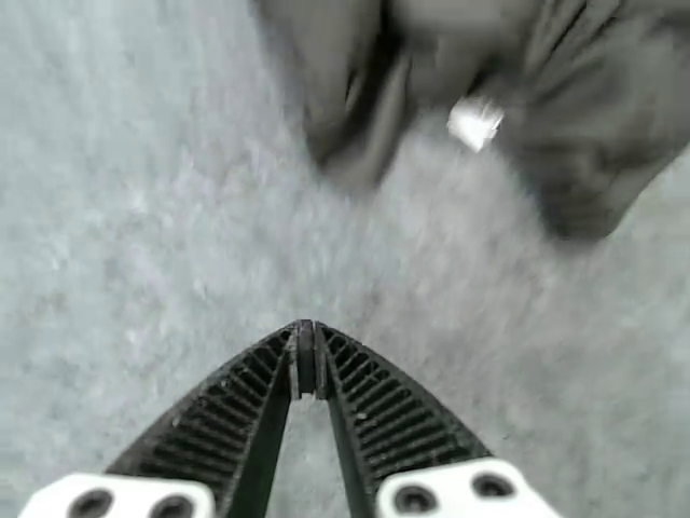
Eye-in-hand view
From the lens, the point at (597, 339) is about 15 cm away.
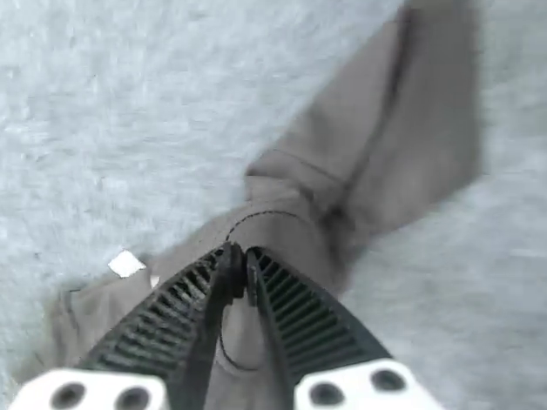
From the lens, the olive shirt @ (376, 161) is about 19 cm away.
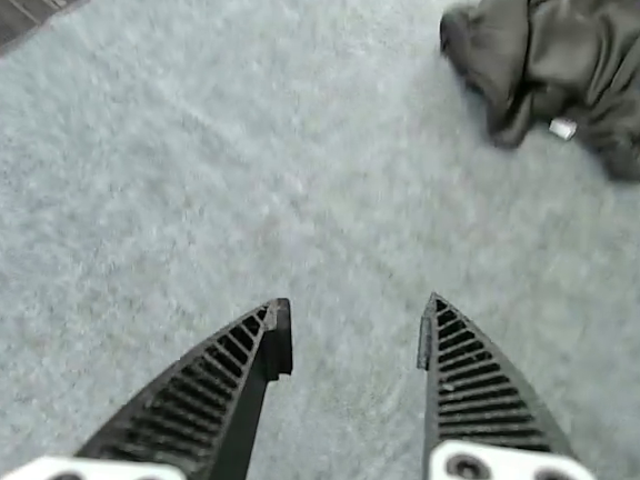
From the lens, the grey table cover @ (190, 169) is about 35 cm away.
